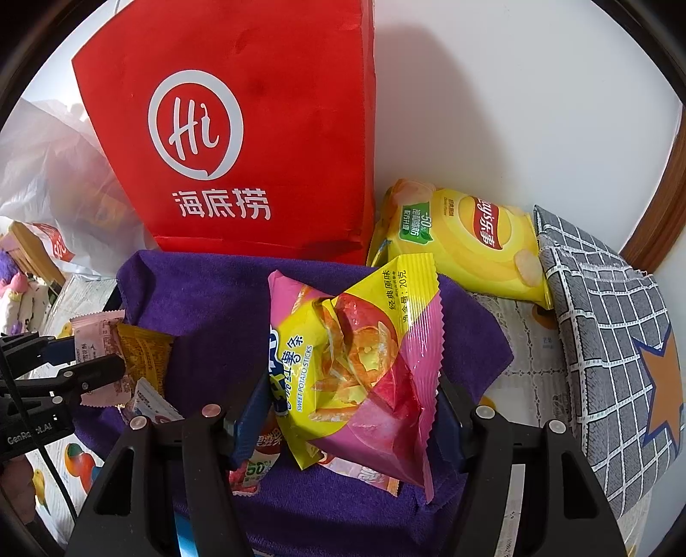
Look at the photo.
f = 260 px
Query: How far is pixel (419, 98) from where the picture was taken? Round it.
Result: 0.20 m
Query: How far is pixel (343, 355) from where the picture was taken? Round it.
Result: 0.10 m
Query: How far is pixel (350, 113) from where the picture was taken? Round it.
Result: 0.11 m
